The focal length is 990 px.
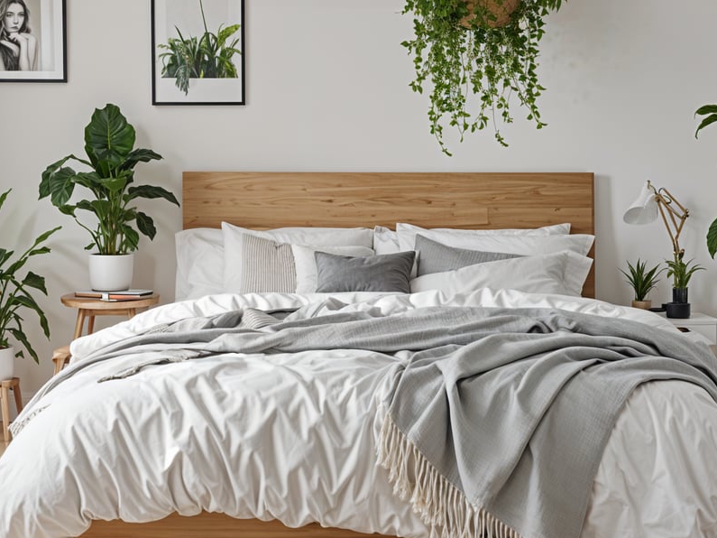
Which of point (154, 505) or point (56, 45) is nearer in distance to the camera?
point (154, 505)

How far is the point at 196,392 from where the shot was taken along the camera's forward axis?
2.68 metres

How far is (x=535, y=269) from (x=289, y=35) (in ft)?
5.58

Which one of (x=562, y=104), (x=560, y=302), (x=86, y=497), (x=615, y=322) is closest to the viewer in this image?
(x=86, y=497)

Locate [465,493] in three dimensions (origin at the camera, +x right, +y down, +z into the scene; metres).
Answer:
(0.28, 0.58, 2.57)

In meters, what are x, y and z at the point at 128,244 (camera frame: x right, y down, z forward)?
(-1.08, -0.12, 4.66)

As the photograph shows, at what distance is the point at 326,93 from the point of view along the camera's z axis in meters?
4.87

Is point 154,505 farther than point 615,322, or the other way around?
point 615,322

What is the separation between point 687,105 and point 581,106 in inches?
20.6

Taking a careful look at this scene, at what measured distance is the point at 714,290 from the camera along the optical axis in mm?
4895

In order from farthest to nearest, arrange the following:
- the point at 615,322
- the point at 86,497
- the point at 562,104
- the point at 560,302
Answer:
the point at 562,104
the point at 560,302
the point at 615,322
the point at 86,497

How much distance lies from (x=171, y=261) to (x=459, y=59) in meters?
1.73

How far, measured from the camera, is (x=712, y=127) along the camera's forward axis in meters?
4.82

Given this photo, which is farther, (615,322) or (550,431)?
(615,322)

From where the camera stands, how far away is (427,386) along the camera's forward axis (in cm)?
272

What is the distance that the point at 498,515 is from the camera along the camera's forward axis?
2576 mm

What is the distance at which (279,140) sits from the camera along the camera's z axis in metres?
4.91

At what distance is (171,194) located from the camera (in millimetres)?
4709

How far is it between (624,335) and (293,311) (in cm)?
123

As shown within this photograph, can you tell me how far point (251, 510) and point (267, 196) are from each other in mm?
2477

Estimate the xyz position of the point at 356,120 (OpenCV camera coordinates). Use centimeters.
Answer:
(-1, -73, 488)

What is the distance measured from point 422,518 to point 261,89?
2.84 m

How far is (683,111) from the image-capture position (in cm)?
483
